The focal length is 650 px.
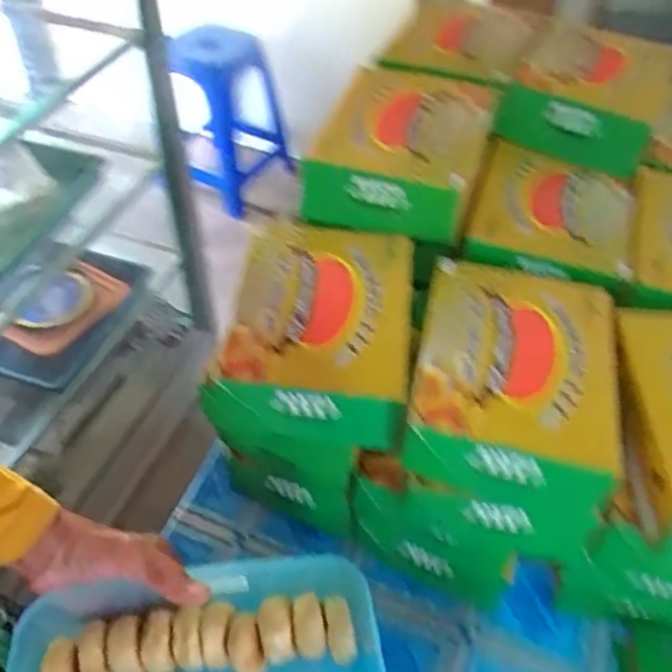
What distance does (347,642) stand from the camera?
45.4 centimetres

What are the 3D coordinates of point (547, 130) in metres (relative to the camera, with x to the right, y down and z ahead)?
(0.184, -0.179, 0.566)

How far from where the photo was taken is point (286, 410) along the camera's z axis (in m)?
0.429

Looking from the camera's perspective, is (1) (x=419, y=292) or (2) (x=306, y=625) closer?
(2) (x=306, y=625)

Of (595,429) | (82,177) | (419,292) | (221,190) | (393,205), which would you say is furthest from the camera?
(221,190)

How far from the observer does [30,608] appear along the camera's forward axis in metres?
0.427

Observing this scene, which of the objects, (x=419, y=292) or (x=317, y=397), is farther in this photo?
(x=419, y=292)

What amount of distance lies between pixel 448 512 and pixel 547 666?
0.168 metres

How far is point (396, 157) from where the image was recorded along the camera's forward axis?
504mm

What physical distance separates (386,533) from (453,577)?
0.063 metres

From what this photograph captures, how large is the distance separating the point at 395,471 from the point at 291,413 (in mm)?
106

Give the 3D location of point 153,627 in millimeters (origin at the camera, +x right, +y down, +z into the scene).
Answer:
(-128, 205, 454)

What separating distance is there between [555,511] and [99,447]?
1.166 meters

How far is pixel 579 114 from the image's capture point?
1.808ft

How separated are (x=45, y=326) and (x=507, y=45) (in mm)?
861

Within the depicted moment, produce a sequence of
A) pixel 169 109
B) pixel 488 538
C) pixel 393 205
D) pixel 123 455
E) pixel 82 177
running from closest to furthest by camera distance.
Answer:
pixel 488 538 → pixel 393 205 → pixel 82 177 → pixel 169 109 → pixel 123 455

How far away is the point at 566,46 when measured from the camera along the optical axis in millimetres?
620

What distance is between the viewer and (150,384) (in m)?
1.376

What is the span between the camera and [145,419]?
1.385 meters

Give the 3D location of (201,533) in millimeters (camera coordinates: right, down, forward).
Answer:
(-118, 174, 567)

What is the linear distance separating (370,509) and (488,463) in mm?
132

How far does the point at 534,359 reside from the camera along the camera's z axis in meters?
0.481
